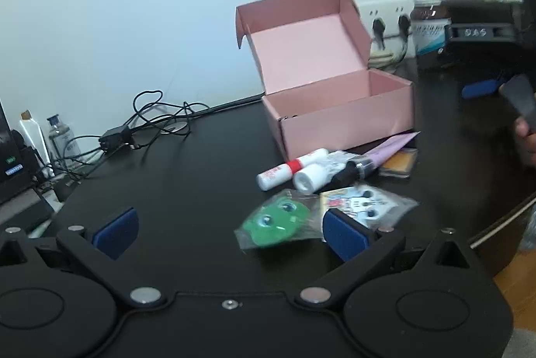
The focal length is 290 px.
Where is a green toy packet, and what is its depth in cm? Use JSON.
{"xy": [288, 217], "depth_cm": 21.4}
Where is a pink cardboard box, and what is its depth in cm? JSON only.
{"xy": [310, 43], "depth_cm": 42.6}
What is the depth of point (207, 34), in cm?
64.4
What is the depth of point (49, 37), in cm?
62.9
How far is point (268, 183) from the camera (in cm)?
29.0
